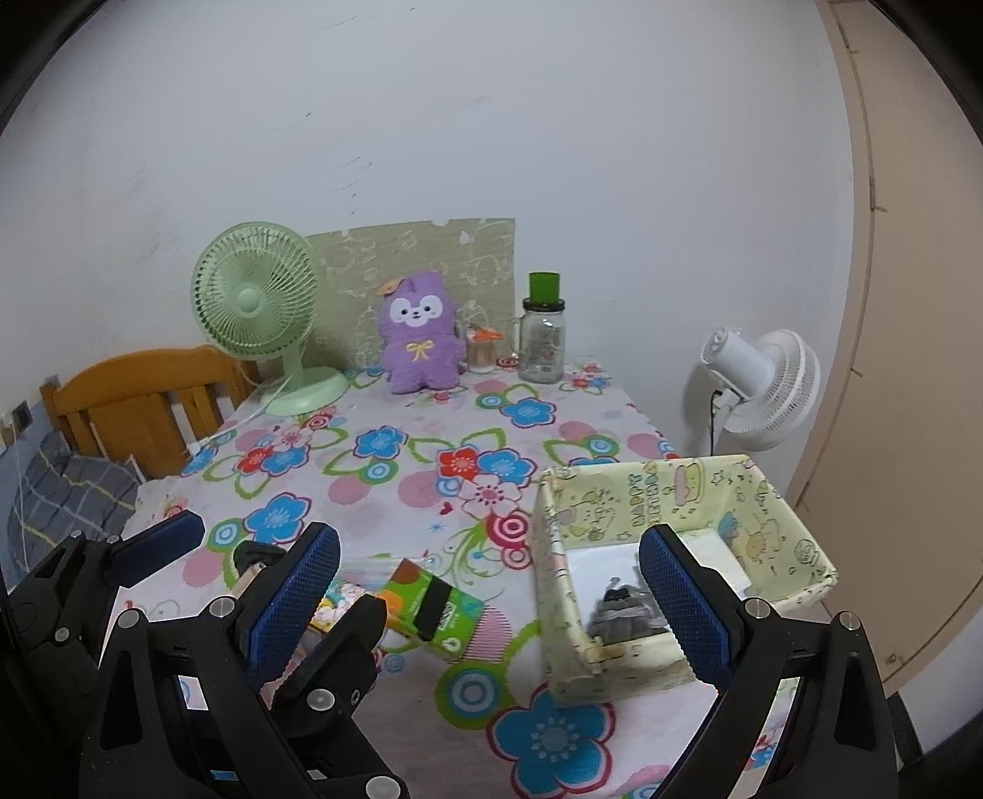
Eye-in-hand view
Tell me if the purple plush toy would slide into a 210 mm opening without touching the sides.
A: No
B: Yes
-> B
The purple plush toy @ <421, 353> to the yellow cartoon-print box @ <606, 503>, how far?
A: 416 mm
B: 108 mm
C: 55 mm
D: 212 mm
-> A
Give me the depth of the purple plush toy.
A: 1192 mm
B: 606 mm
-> B
